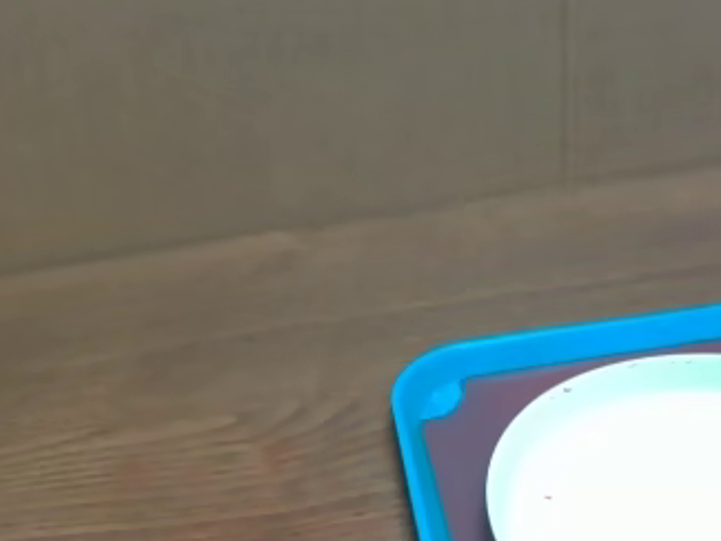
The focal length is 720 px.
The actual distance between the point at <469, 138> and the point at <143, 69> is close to 266 millimeters.
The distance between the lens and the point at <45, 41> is 548 millimeters.
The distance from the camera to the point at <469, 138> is 605 millimeters.
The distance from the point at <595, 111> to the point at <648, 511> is 381 millimeters.
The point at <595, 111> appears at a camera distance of 604 millimeters.
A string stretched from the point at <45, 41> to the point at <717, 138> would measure 535 millimeters.
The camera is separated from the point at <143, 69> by 564 millimeters.
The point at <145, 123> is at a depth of 581 millimeters.
